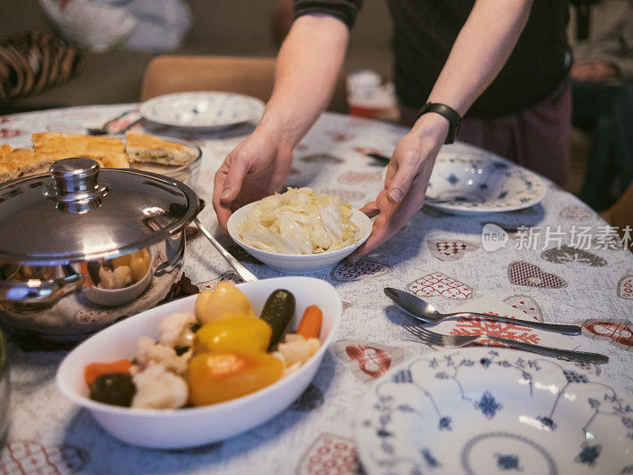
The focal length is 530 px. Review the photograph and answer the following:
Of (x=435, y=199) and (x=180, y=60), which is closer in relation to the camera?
(x=435, y=199)

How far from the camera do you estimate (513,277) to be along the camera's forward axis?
34.2 inches

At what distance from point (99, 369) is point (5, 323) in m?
0.23

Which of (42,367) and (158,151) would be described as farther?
(158,151)

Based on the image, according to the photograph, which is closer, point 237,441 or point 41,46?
point 237,441

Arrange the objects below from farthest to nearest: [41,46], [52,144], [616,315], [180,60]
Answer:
[41,46]
[180,60]
[52,144]
[616,315]

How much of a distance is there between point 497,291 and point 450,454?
36cm

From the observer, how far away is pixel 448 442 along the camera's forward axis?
1.80 feet

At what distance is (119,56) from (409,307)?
336 centimetres

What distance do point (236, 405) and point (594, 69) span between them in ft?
11.9

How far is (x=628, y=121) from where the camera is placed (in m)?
3.15

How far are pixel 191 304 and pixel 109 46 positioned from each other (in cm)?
345

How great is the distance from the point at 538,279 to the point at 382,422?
1.52ft

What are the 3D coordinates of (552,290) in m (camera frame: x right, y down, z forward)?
(0.37, 0.08, 0.83)

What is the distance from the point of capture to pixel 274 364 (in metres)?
0.52

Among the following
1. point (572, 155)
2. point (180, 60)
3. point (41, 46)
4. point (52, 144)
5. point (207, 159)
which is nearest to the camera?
point (52, 144)

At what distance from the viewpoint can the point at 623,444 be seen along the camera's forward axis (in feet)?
1.71

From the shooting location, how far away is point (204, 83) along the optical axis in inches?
76.1

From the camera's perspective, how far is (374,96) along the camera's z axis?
10.4 feet

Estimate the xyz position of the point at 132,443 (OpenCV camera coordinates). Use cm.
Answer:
(-18, 20, 52)

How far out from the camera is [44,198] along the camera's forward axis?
25.9 inches

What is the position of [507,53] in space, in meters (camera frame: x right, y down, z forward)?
(0.41, -0.39, 1.12)

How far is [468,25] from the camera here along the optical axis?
43.4 inches
